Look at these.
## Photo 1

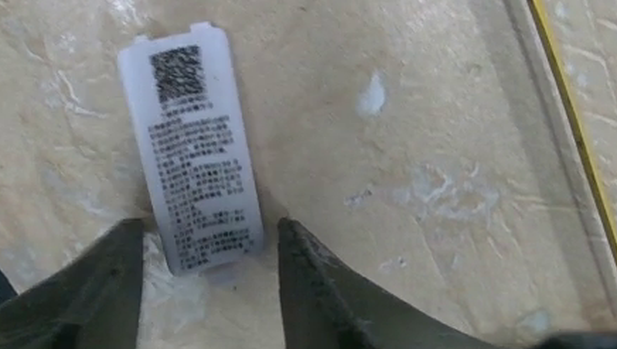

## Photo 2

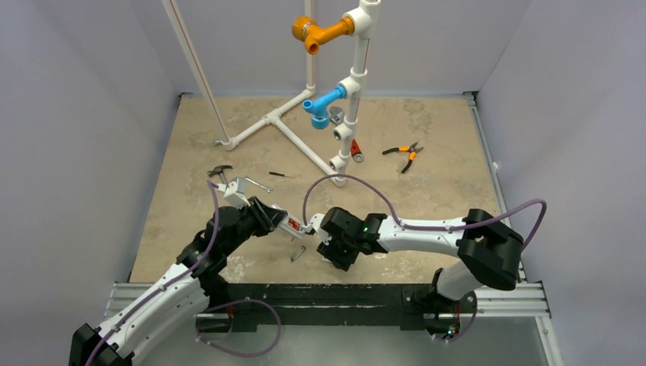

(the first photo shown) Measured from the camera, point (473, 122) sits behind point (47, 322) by six centimetres.
